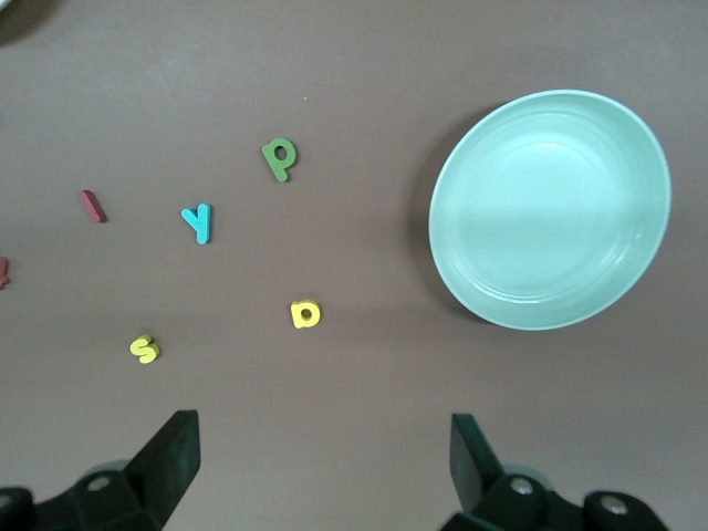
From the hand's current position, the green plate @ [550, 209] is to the right.
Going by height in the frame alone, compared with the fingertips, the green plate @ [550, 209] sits higher.
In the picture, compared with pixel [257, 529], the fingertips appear higher.
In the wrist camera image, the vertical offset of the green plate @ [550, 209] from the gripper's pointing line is 85 mm up.
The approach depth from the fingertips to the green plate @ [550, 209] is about 213 mm.
